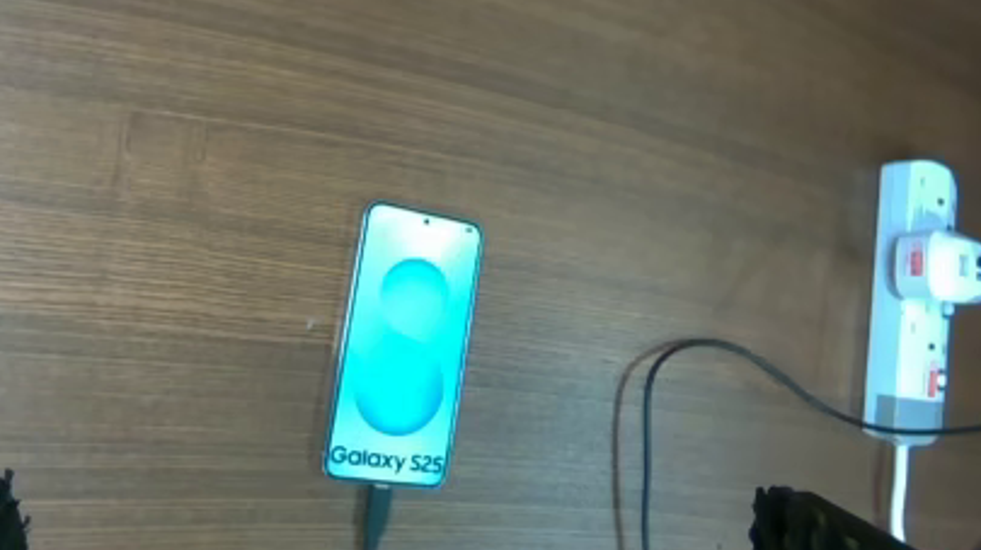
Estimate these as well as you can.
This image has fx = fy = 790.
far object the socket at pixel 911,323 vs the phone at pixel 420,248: socket
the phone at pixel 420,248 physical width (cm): 7
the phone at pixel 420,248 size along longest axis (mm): 145
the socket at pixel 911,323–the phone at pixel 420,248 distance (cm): 38
